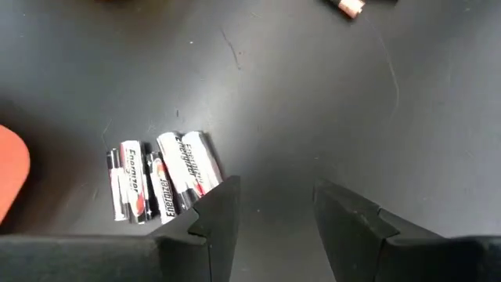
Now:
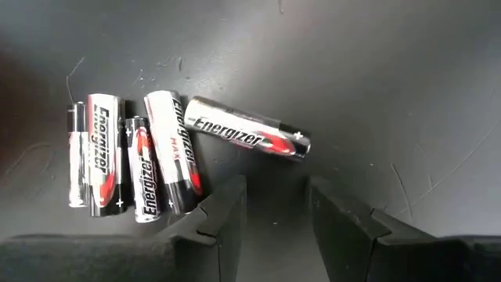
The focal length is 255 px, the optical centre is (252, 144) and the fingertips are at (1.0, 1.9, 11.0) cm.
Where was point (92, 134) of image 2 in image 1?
[126, 168]
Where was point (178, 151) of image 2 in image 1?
[183, 170]
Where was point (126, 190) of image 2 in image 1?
[153, 202]
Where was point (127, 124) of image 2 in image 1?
[148, 157]
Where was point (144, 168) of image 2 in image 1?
[163, 186]
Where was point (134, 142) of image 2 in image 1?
[153, 169]
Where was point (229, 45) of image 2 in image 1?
[208, 96]
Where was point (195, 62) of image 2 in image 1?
[186, 109]
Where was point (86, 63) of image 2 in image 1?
[114, 123]
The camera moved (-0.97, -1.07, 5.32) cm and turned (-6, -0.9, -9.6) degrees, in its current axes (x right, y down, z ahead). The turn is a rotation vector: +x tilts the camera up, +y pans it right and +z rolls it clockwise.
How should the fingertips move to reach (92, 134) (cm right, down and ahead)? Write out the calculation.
Match in image 1: (126, 168)
Lens distortion: small
With the camera's turn undone = (126, 168) rotated by (6, 0.9, 9.6) degrees = (131, 120)
Shift in x = 131 − 92 = 39 px
Pixels from centre = 131 − 252 = -121 px
Depth = (focal length × move right − pixels from centre × move ahead) ÷ shift = (255 × (-0.97) − (-121) × 5.32) ÷ 39 = (-247.35 − (-643.72)) ÷ 39 = 396.37 ÷ 39 = 10.2 cm
Right of the camera = (x − centre x) × depth ÷ focal length = (92 − 252) × 10.2 ÷ 255 = -6.4 cm
Down from the camera = (y − centre y) × depth ÷ focal length = (134 − 144) × 10.2 ÷ 255 = -0.4 cm
Offset = (right, down, depth) − fingertips = (-6.4, -0.4, 10.2) − (1.0, 1.9, 11.0) = (-7.4, -2.3, -0.8) cm
Between the fingers? no
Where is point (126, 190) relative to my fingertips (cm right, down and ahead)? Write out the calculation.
Match in image 1: (153, 202)
Lens distortion: small
With the camera's turn undone = (153, 202) rotated by (6, 0.9, 9.6) degrees = (153, 158)
Shift in y = 158 − 190 = -32 px
Pixels from centre = 158 − 144 = 14 px
Depth = (focal length × move down − pixels from centre × move ahead) ÷ shift = (255 × (-1.07) − 14 × 5.32) ÷ (-32) = (-272.85 − 74.48) ÷ (-32) = -347.33 ÷ (-32) = 10.9 cm
Right of the camera = (x − centre x) × depth ÷ focal length = (126 − 252) × 10.9 ÷ 255 = -5.4 cm
Down from the camera = (y − centre y) × depth ÷ focal length = (190 − 144) × 10.9 ÷ 255 = 2.0 cm
Offset = (right, down, depth) − fingertips = (-5.4, 2.0, 10.9) − (1.0, 1.9, 11.0) = (-6.4, 0.1, -0.1) cm
Between the fingers? no
